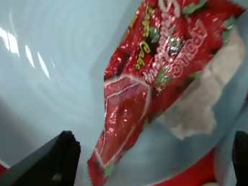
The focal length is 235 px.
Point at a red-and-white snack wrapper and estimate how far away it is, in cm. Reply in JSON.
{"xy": [156, 67], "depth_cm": 12.8}
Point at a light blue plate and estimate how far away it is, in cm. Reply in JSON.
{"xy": [34, 24], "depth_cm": 14.6}
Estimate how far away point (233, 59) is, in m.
0.137
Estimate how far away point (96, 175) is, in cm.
13.8
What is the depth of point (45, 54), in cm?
14.9
